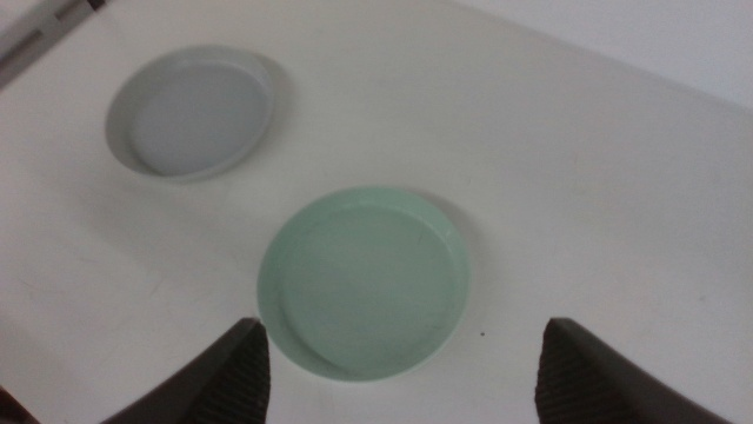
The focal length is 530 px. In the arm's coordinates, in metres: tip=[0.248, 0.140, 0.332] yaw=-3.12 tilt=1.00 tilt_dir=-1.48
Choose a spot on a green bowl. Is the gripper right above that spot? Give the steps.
Green bowl: at (366, 283)
Where the gripper would land: below the picture
Offset right in the picture ≈ -0.048 m
Offset up in the picture ≈ 0.186 m
Picture right, in the arm's axes = (cos(yaw), sin(yaw)) = (cos(-3.12), sin(-3.12)) = (-1.000, -0.022)
Picture up, in the arm's axes = (-sin(yaw), cos(yaw)) = (0.022, -1.000)
Move = offset right × picture right + offset up × picture up = -0.048 × (-1.000, -0.022) + 0.186 × (0.022, -1.000) = (0.052, -0.185) m
Goal = tip + move = (0.248, 0.140) + (0.052, -0.185) = (0.300, -0.045) m
Length of the move = √(0.052² + (-0.185)²) = 0.192 m
Lined up (within 0.02 m)? 0.192 ≥ 0.02, so no
